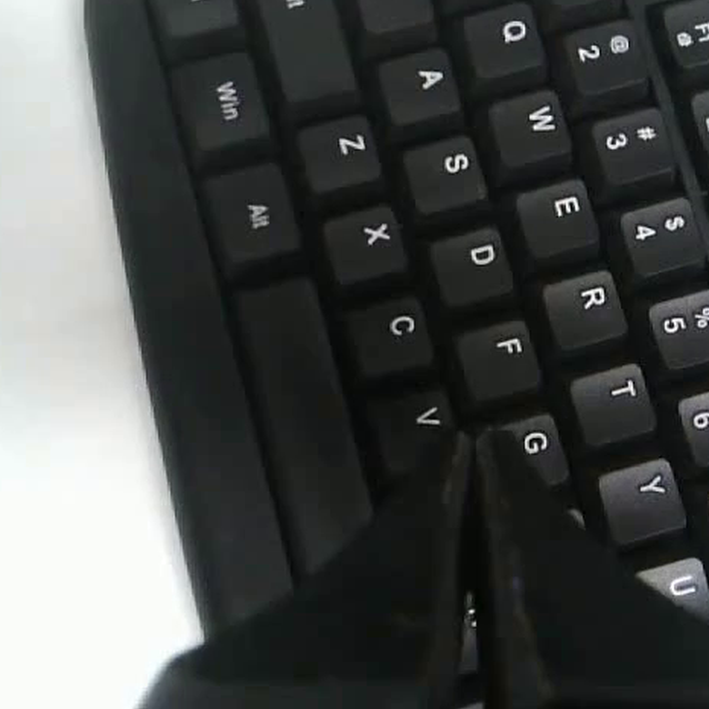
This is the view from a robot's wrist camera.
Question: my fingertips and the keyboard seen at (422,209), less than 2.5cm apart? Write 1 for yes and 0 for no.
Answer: 0

